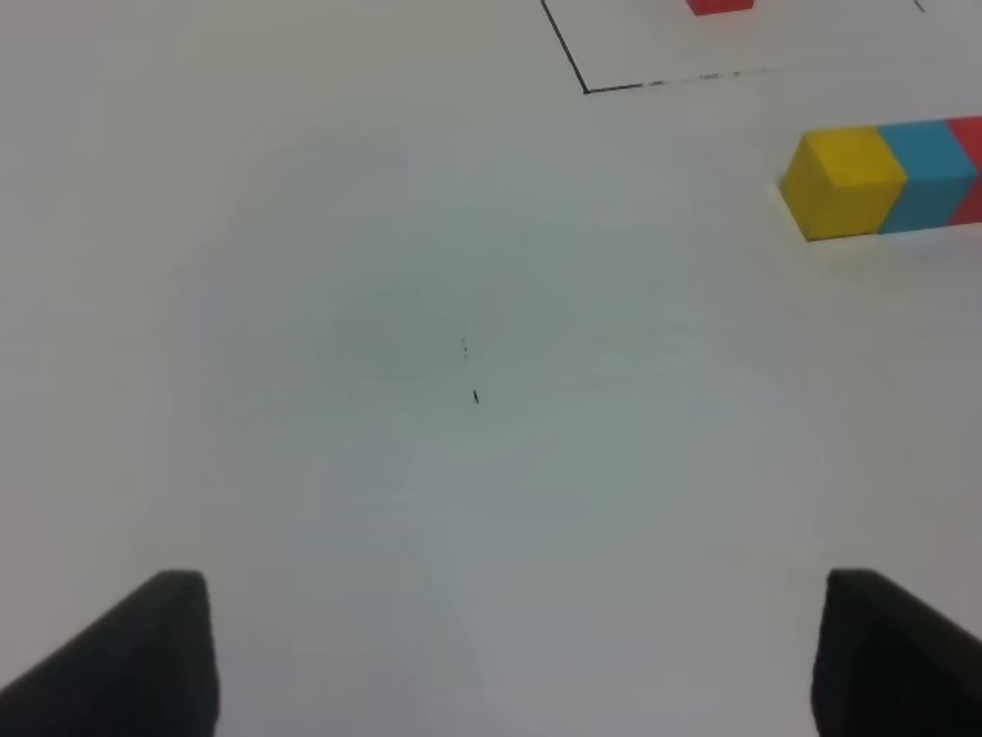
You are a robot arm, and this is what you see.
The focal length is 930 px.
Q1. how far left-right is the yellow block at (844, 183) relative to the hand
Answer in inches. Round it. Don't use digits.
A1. six inches right

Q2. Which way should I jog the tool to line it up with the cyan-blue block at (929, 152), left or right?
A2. right

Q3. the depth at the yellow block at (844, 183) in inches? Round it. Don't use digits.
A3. seventeen inches

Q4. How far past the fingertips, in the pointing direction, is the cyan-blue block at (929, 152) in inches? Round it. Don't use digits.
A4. fourteen inches

